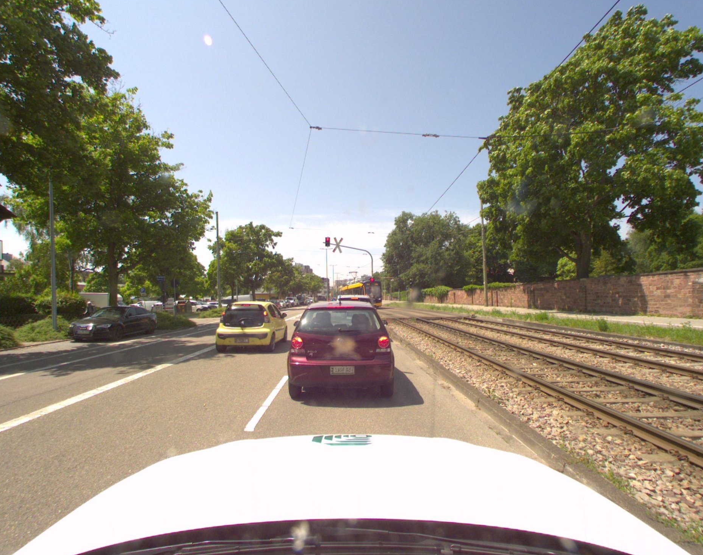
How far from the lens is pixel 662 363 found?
747 centimetres

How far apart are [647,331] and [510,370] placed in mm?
6936

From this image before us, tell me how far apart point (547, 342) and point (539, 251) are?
15702 mm

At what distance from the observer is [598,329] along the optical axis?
13012 millimetres

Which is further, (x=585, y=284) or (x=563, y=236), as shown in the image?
(x=563, y=236)

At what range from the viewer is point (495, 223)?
2781cm

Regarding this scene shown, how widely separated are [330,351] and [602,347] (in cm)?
910

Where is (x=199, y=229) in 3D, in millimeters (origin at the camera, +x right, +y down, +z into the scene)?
(-10030, -3061, 23842)

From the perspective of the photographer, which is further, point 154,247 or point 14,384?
point 154,247

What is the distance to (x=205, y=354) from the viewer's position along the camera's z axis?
9.82m

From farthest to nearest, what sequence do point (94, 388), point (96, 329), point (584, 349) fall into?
point (96, 329) → point (584, 349) → point (94, 388)

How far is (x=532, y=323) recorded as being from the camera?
56.5ft

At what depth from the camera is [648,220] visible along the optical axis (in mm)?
22032

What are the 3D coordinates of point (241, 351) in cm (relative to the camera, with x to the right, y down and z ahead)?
(-320, 211, 1036)

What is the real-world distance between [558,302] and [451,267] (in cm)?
4262

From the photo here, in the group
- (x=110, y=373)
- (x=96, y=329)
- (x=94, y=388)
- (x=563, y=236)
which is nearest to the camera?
(x=94, y=388)

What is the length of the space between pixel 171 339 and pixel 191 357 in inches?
265

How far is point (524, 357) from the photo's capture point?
30.4 feet

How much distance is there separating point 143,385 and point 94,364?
12.4 feet

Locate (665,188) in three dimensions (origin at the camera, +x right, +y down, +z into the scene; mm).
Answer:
(13927, -3878, 17163)

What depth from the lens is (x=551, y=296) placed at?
86.7ft

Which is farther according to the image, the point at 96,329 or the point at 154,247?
the point at 154,247

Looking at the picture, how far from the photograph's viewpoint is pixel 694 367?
298 inches
